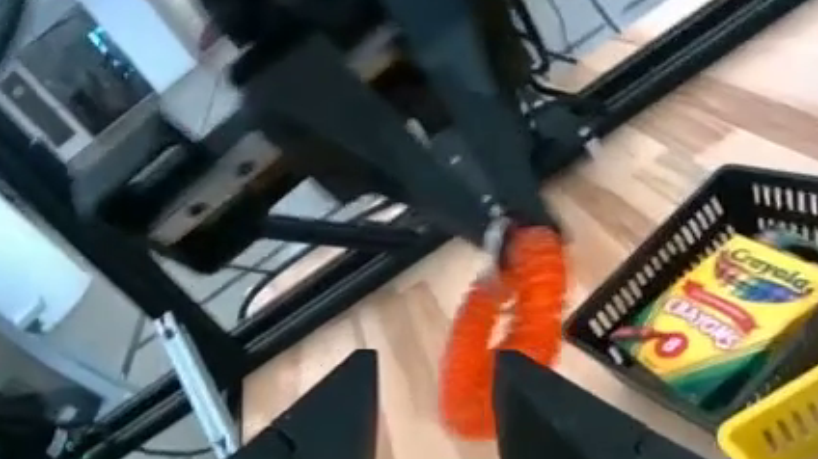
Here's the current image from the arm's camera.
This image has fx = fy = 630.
Tool tip moves 40 cm along its heading. Still short of the crayon box near [722, 315] afterwards? Answer yes or no. no
Distance of the black basket near [753, 284] from the lens? 33.5 cm
Tell me the sideways offset of the crayon box near [722, 315] relative to the end effector. right by 17.2 cm
How far left or right of the fingertips is the black basket near [753, 284]? right by 19.0 cm
